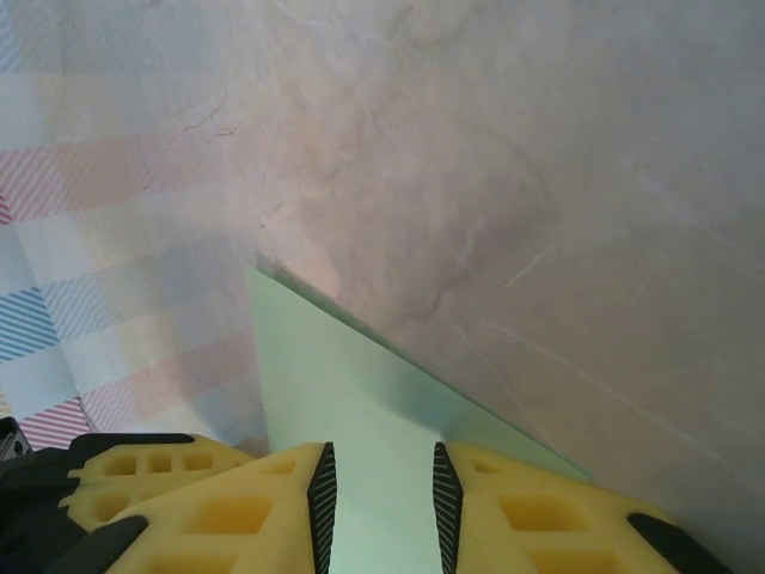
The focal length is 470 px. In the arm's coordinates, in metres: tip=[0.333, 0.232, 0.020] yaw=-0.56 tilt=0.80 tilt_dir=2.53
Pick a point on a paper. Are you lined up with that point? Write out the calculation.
Paper: pixel (338, 389)
Spot straight below the gripper: (417, 441)
Gap right in the image ≈ -0.026 m
Gap up in the image ≈ -0.001 m
Image right, in the arm's axes = (cos(yaw), sin(yaw)) = (cos(-0.56), sin(-0.56)) = (0.847, -0.531)
Image up, in the arm's axes = (-sin(yaw), cos(yaw)) = (0.531, 0.847)
Move = gap right × image right + gap up × image up = -0.026 × (0.847, -0.531) + (-0.001) × (0.531, 0.847) = (-0.023, 0.013) m
Target = tip + move = (0.333, 0.232) + (-0.023, 0.013) = (0.310, 0.245) m
Distance to move = √((-0.023)² + 0.013²) = 0.026 m
Lined up (within 0.02 m)? 0.026 ≥ 0.02, so no
